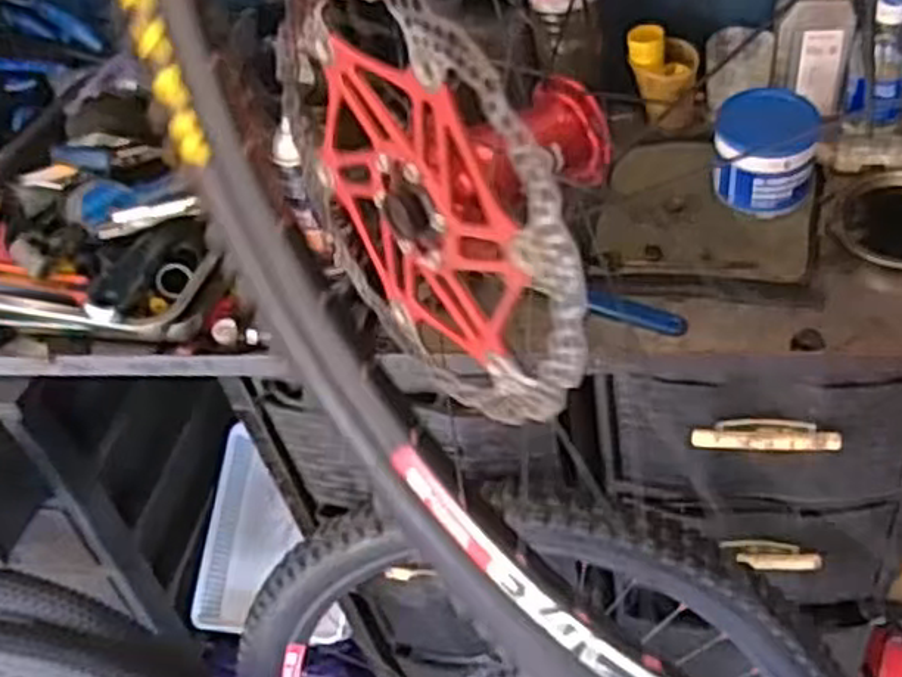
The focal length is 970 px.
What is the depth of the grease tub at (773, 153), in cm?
100.1
